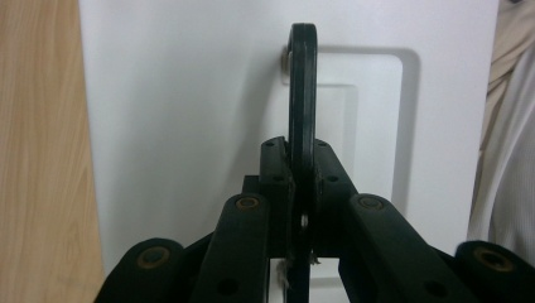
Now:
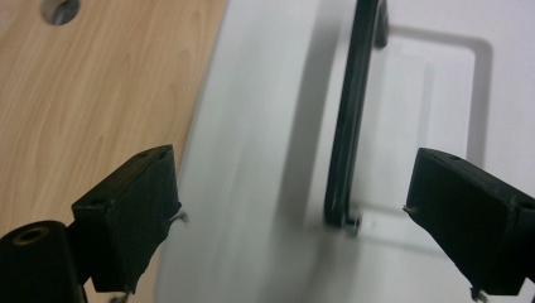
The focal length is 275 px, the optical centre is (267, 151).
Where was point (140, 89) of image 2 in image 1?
out of view
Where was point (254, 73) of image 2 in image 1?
out of view
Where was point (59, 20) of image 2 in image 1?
out of view
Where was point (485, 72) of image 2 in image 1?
out of view
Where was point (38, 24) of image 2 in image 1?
out of view
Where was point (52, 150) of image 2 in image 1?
[67, 41]
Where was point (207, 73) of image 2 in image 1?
out of view
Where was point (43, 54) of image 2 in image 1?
out of view
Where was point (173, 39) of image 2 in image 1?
out of view
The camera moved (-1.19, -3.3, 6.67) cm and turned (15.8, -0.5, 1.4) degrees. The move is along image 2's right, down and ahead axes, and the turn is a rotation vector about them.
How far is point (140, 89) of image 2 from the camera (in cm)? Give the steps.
In image 1: out of view, so can't triangulate
Estimated depth: about 30.3 cm
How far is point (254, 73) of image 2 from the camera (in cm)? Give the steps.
In image 1: out of view, so can't triangulate
Estimated depth: about 29.9 cm
